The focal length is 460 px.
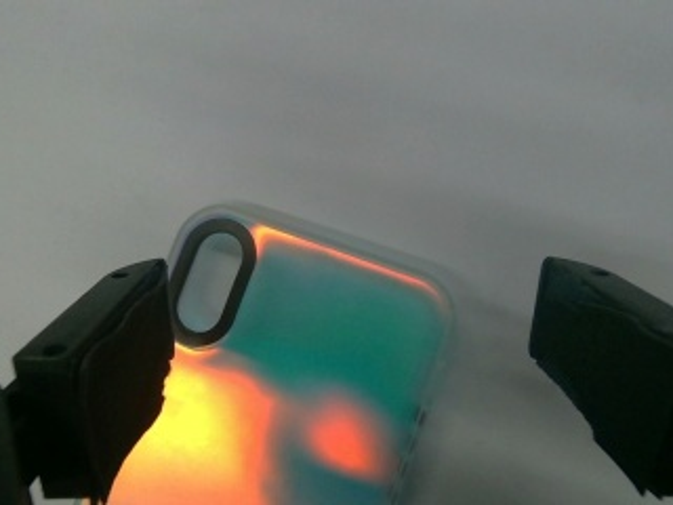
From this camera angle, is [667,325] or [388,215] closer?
[667,325]

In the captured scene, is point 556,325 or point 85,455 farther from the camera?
point 556,325

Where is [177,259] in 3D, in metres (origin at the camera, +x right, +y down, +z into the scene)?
(-0.047, 0.002, 0.132)

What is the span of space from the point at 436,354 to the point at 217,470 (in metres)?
0.069

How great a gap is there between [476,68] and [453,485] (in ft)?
0.374

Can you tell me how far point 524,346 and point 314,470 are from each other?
66 mm

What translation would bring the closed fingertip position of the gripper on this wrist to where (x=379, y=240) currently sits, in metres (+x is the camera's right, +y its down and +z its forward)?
(0.010, -0.010, 0.016)

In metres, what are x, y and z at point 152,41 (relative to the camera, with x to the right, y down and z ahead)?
(-0.057, -0.065, 0.138)

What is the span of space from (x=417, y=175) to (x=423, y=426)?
0.068m

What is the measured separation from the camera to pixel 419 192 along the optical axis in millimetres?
129

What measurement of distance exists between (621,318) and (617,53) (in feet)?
0.295

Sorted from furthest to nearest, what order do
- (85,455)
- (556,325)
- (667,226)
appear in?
(667,226) → (556,325) → (85,455)

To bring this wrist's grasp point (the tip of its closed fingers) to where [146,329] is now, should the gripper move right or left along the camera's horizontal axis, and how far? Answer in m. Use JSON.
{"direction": "left", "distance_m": 0.036}

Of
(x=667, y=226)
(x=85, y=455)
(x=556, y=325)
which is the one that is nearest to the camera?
(x=85, y=455)

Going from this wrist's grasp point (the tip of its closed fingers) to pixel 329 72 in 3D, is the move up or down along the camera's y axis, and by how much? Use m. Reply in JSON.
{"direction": "up", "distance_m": 0.059}

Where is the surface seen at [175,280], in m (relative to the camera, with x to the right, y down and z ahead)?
(-0.047, 0.008, 0.131)

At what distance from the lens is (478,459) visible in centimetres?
12.4

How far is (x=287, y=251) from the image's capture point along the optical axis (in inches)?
5.10

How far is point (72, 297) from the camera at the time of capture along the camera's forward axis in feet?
0.440

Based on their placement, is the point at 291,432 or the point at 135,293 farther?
the point at 291,432

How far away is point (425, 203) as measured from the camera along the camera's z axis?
12.9cm

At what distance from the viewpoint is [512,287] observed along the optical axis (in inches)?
4.95

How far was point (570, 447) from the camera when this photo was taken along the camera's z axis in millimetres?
122

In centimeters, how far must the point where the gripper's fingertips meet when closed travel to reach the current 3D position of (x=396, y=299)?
2.1

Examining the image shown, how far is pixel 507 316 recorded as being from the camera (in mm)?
125

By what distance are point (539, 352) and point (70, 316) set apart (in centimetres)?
8.7

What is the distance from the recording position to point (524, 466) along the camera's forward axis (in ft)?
0.403
